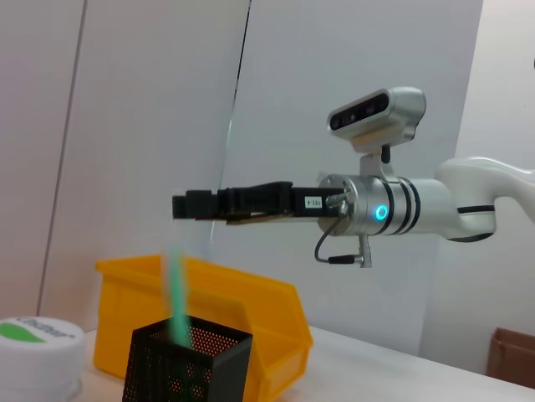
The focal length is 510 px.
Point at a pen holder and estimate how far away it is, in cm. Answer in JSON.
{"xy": [170, 372], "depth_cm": 36.9}
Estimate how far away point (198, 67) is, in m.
0.830
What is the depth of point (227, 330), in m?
0.431
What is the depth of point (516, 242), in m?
2.743
